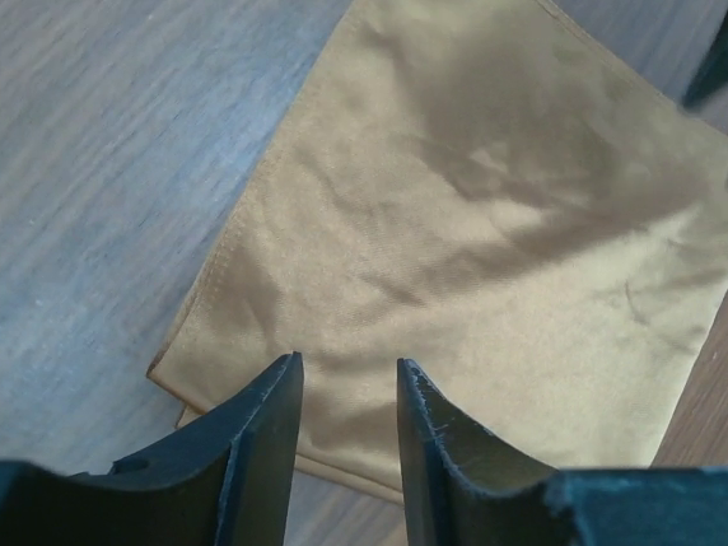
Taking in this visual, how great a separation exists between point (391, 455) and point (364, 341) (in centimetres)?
5.4

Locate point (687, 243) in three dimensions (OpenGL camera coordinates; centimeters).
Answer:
(18.2, 1.7, -27.2)

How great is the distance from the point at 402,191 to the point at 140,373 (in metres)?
0.13

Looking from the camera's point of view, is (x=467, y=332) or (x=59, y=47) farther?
(x=467, y=332)

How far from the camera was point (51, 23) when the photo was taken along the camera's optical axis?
0.602ft

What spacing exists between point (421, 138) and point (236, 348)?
0.12 m

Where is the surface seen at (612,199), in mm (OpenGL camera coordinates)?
(131, 39, -257)

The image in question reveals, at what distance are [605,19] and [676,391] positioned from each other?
205 mm

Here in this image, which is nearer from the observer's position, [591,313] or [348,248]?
[348,248]

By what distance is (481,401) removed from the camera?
23.6cm

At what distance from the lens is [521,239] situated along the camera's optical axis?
0.792ft

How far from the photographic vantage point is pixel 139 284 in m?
0.19

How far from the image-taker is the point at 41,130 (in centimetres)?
18.3

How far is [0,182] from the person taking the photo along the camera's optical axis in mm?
179

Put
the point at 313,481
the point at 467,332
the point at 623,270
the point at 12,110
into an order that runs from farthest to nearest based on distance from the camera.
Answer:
the point at 623,270 → the point at 467,332 → the point at 313,481 → the point at 12,110

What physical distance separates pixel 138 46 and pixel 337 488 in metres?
0.20

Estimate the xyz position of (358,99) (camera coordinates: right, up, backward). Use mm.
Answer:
(-2, 75, -217)

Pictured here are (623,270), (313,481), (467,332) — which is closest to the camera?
(313,481)

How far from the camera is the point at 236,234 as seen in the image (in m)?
0.20

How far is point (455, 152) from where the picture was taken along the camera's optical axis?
230 mm

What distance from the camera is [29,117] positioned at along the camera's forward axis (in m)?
0.18

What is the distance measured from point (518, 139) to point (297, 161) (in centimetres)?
10.9

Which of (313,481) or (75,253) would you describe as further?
(313,481)
